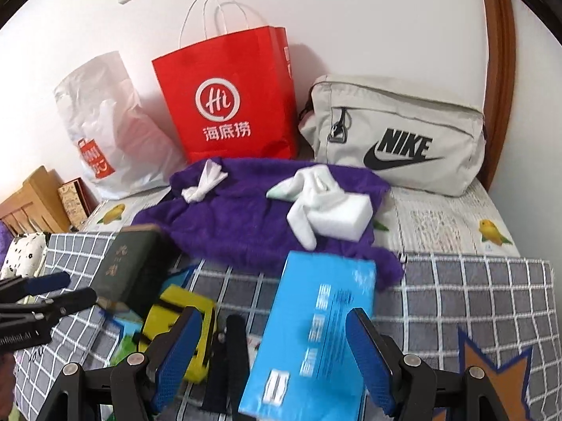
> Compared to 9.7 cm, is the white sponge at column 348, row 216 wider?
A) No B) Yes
A
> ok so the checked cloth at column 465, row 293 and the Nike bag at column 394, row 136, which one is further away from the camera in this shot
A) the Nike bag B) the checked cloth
A
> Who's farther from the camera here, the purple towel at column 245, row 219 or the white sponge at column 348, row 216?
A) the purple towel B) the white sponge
A
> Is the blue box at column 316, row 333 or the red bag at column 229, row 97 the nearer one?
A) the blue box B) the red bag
A
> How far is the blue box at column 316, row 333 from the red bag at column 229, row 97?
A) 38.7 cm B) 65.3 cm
A
